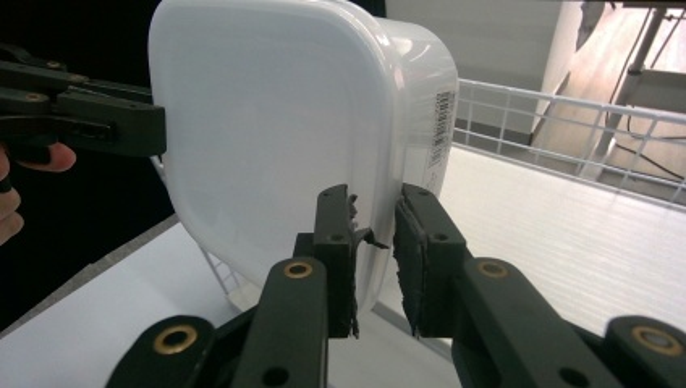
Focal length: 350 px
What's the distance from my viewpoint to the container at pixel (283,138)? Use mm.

142

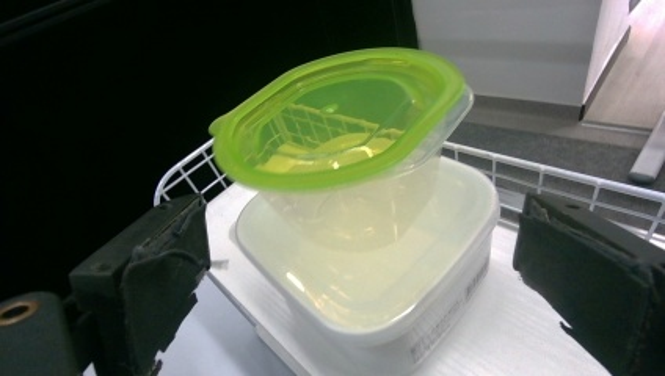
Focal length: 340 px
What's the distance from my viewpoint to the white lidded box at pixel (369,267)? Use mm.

155

